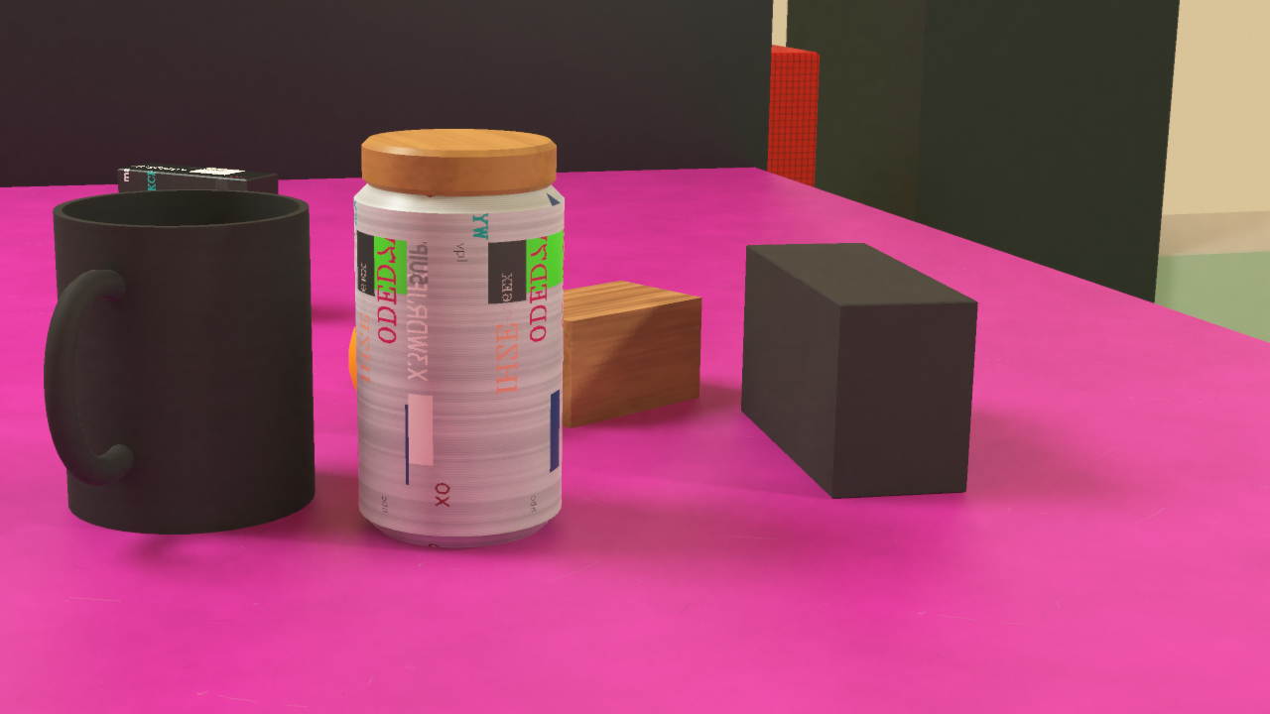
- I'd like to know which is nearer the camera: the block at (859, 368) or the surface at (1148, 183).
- the block at (859, 368)
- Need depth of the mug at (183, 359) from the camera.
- 63.4 cm
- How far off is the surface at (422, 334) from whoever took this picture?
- 61.8 cm
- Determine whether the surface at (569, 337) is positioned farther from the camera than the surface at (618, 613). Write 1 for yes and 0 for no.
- 1
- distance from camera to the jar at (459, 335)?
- 61.7 cm
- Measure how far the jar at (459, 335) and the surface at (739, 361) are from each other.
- 31.8 cm
